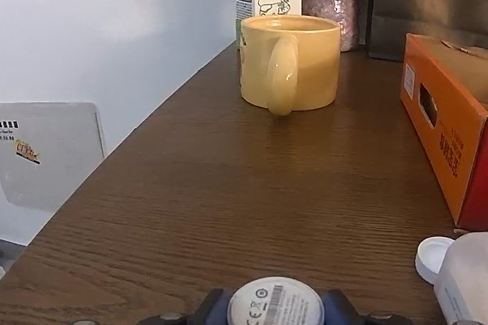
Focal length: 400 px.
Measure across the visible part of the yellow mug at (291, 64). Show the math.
Physical size ≈ 9.0 cm
Edge pixels: (241, 64), (338, 64)
Apparent size = 338 - 241 = 97 px
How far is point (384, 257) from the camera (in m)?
0.205
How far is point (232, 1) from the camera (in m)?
0.643
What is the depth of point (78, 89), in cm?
79.2
